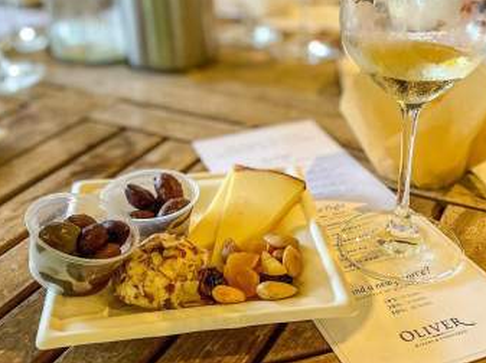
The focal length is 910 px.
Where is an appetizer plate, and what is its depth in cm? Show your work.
Position in the image: (195, 319)
Edge pixels: (39, 324), (339, 270)
Size in the image = √((339 − 39)² + (324 − 270)²) = 305 px
Real size ≈ 15.8 cm
Depth = focal length × real size ÷ size in the image = 910 × 15.8 ÷ 305 = 47.1 cm
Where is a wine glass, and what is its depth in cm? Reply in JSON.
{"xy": [418, 33], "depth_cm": 54.8}
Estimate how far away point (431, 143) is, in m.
0.625
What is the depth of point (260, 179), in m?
0.565
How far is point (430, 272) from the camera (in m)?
0.531
